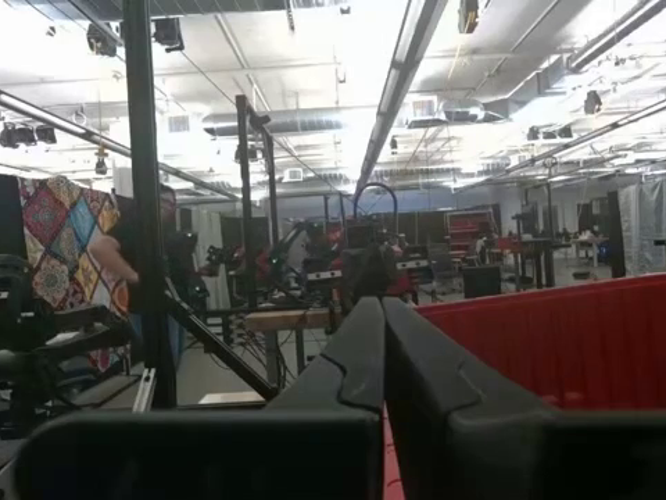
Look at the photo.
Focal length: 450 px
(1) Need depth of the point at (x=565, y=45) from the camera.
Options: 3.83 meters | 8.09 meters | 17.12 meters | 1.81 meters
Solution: 3.83 meters
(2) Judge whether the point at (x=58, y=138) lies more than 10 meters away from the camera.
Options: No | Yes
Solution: No
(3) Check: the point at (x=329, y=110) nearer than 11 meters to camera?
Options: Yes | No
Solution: Yes
